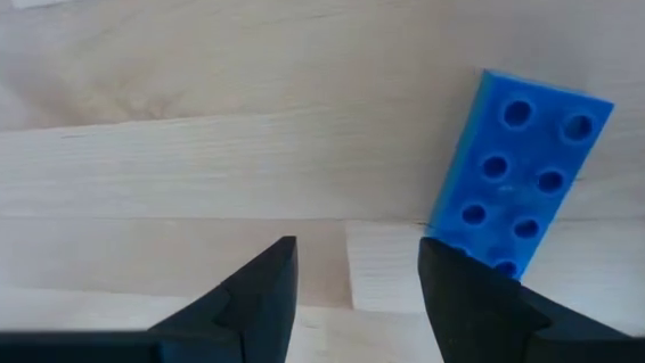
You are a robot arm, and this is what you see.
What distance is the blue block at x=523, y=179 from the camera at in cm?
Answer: 11 cm
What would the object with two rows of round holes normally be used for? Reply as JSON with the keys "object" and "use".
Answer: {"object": "toy-like block with holes", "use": "building or stacking play"}
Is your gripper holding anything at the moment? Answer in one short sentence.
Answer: No, your gripper is open with nothing held between its fingers.
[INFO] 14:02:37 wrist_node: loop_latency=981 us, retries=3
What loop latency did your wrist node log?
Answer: 981 us
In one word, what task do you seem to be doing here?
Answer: Grasping
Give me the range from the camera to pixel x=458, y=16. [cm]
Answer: 12 cm
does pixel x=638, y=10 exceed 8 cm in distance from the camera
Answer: yes
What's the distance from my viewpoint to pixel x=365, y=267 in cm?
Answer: 16 cm
